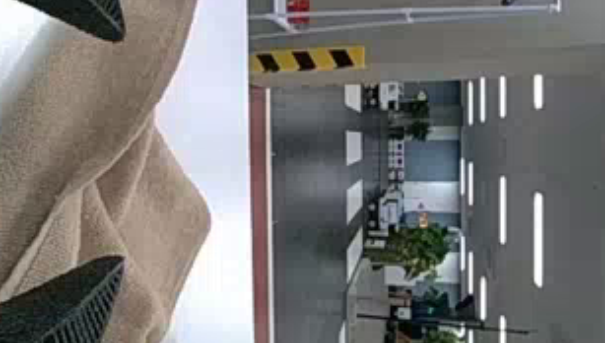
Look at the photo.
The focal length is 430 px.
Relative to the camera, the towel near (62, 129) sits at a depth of 0.26 metres.
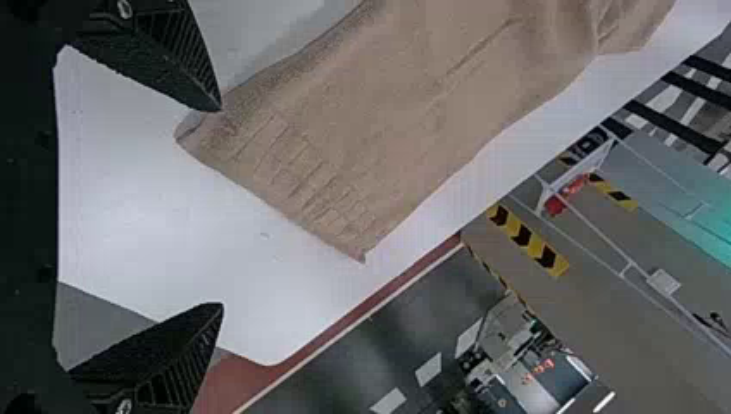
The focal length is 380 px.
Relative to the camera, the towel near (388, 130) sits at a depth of 0.39 metres.
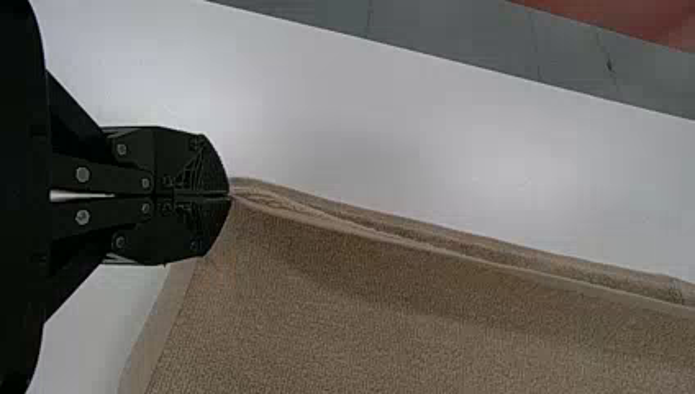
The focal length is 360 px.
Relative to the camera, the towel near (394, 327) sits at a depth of 0.25 metres.
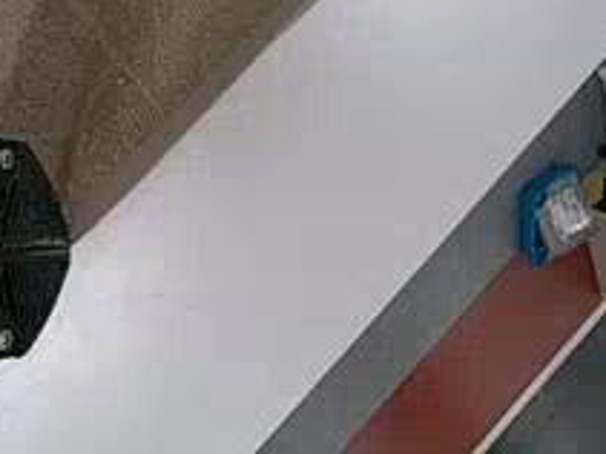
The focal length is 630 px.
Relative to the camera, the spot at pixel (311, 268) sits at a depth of 0.38 metres.
